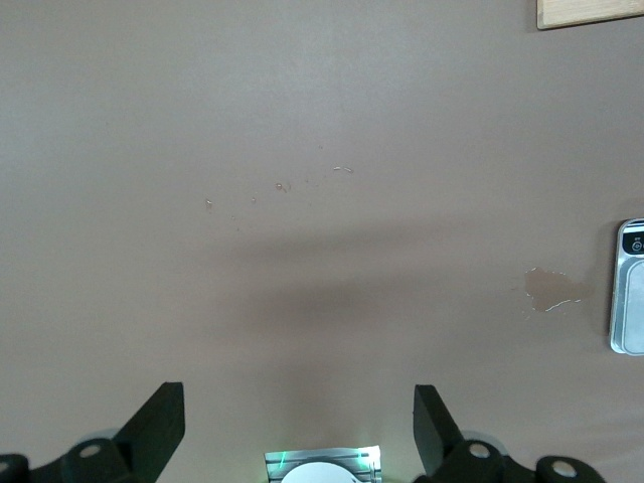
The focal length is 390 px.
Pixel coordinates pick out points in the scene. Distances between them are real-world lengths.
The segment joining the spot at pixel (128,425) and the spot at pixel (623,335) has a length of 65.6 centimetres.
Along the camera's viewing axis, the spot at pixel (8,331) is 60.7 centimetres out.
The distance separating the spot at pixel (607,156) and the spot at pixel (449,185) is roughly 21.3 centimetres.
